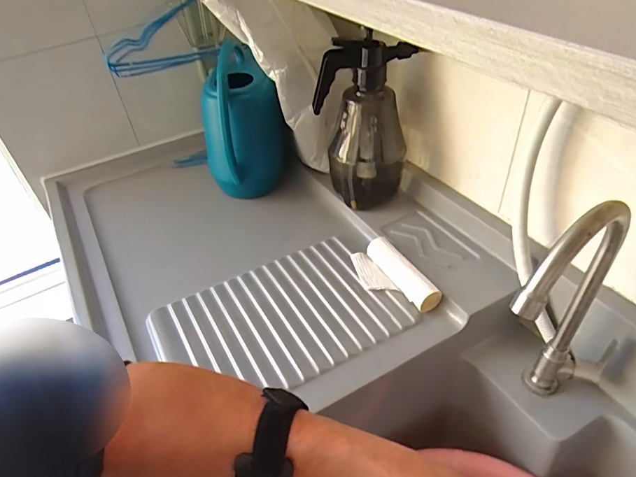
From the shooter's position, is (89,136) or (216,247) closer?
(216,247)

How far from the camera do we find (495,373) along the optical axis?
0.646 m

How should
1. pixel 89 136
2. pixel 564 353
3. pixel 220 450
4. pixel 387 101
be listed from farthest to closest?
pixel 89 136 → pixel 387 101 → pixel 564 353 → pixel 220 450

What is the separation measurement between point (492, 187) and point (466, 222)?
100mm

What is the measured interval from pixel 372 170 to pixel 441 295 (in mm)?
248

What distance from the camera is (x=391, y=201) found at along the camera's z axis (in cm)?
78.1

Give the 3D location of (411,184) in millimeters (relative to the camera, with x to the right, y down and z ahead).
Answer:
(160, -93, 770)

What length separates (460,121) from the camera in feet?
2.186

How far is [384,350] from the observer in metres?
0.578

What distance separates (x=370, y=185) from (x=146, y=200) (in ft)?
1.455

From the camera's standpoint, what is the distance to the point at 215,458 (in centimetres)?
26.8

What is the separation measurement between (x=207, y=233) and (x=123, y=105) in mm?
401

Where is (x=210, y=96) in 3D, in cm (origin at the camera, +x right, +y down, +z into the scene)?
(-18.5, -24.3, 75.0)

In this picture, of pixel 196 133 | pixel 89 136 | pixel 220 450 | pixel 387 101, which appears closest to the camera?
pixel 220 450

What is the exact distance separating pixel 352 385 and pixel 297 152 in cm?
45.5

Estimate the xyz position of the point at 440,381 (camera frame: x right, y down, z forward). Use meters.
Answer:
(0.174, 0.204, 0.641)

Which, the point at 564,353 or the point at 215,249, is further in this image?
the point at 215,249

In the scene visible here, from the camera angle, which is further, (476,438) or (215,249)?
(215,249)

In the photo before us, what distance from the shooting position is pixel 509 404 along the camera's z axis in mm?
632

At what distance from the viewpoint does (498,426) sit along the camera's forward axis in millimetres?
655

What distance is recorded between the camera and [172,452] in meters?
0.265

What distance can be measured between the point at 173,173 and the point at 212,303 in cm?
41.5

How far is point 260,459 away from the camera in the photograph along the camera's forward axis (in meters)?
0.268
